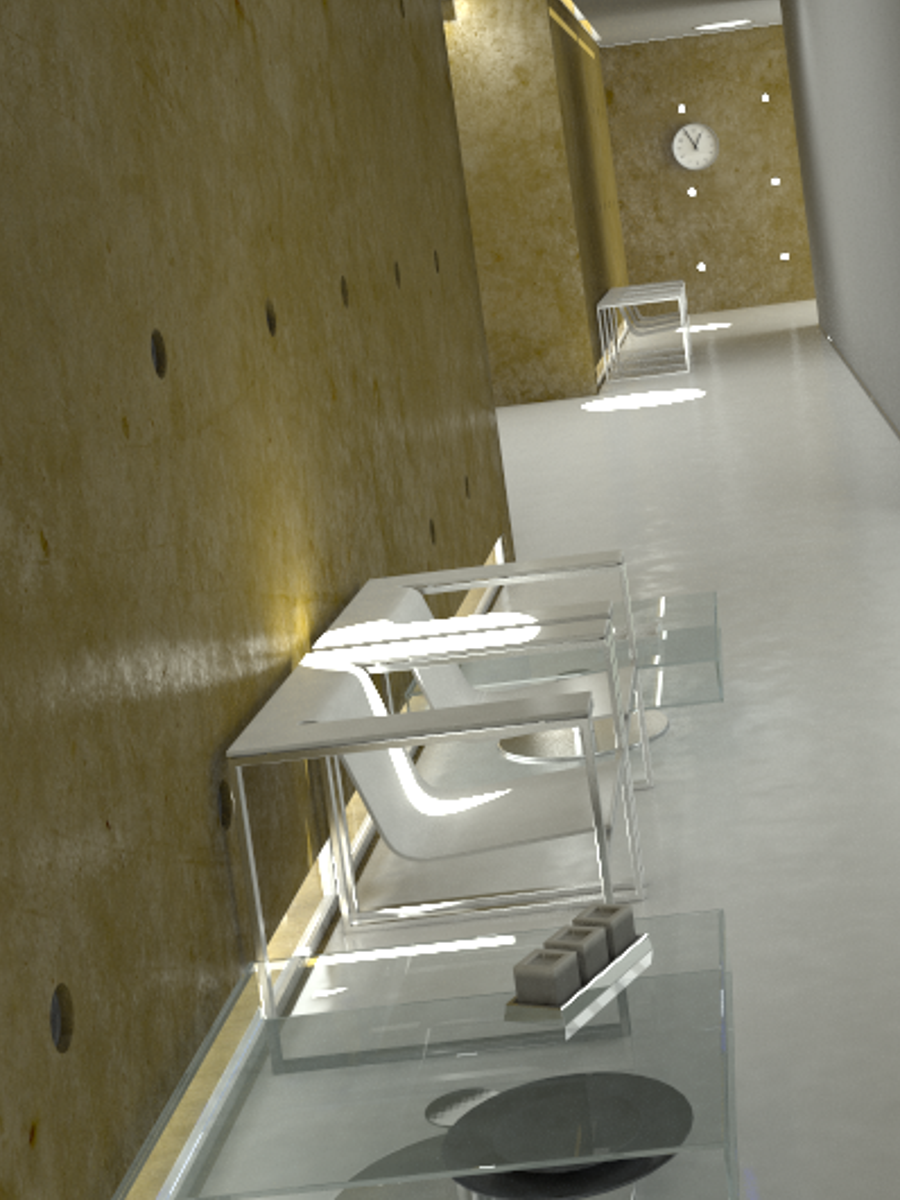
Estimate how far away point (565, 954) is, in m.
3.420
